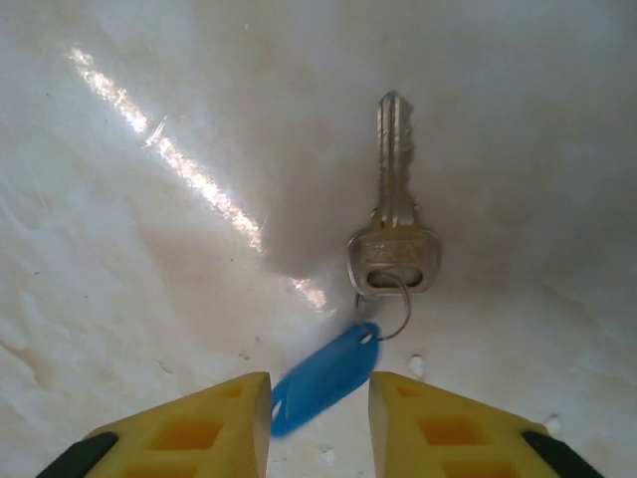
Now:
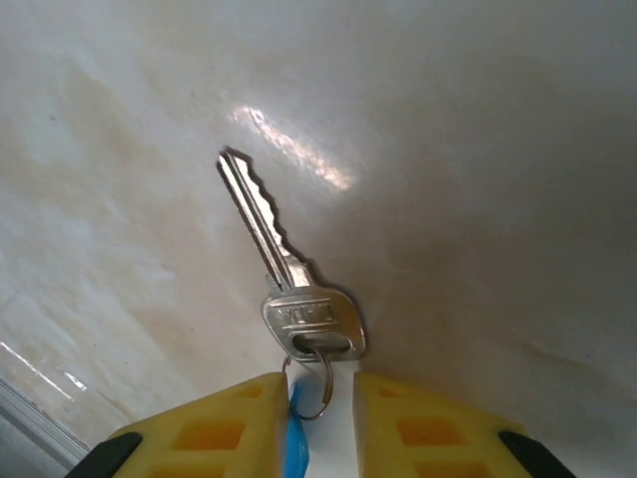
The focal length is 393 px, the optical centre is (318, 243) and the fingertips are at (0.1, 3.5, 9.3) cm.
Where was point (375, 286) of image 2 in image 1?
[465, 233]
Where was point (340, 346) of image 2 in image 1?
[412, 280]
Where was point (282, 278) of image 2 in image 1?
[388, 216]
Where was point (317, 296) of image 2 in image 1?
[412, 235]
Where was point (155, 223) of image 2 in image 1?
[256, 140]
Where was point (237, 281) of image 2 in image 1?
[330, 213]
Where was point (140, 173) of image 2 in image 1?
[270, 86]
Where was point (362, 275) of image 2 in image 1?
[456, 223]
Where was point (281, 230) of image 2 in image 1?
[406, 175]
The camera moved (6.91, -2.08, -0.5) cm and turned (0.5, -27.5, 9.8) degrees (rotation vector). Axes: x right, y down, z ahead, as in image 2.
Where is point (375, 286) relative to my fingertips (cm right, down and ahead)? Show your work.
Same point in image 1: (465, 233)
Lens distortion: small
Corrected for the turn = (465, 233) rotated by (-0.5, 27.5, -9.8) degrees = (747, 178)
Parallax in x = 747 - 375 = 372 px
Pixels from centre = 747 - 318 = 429 px
Depth = (focal length * move right - pixels from centre * move ahead) / parallax = (393 * 6.91 - 429 * (-0.5)) / 372 = (2715.63 - (-214.5)) / 372 = 2930.13 / 372 = 7.9 cm
Right of the camera = (x - centre x) * depth / focal length = (375 - 318) * 7.9 / 393 = 1.1 cm
Down from the camera = (y - centre y) * depth / focal length = (286 - 243) * 7.9 / 393 = 0.9 cm
From the fingertips = (right, down, depth) - fingertips = (1.1, 0.9, 7.9) - (0.1, 3.5, 9.3) = (1.0, -2.6, -1.4) cm
Is that point where the fingertips would close? no
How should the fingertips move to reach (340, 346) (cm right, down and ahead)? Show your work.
Same point in image 1: (412, 280)
Lens distortion: small
Corrected for the turn = (412, 280) rotated by (-0.5, 27.5, -9.8) degrees = (666, 254)
Parallax in x = 666 - 340 = 326 px
Pixels from centre = 666 - 318 = 348 px
Depth = (focal length * move right - pixels from centre * move ahead) / parallax = (393 * 6.91 - 348 * (-0.5)) / 326 = (2715.63 - (-174)) / 326 = 2889.63 / 326 = 8.9 cm
Right of the camera = (x - centre x) * depth / focal length = (340 - 318) * 8.9 / 393 = 0.5 cm
Down from the camera = (y - centre y) * depth / focal length = (346 - 243) * 8.9 / 393 = 2.3 cm
From the fingertips = (right, down, depth) - fingertips = (0.5, 2.3, 8.9) - (0.1, 3.5, 9.3) = (0.4, -1.2, -0.4) cm
Is that point where the fingertips would close? maybe
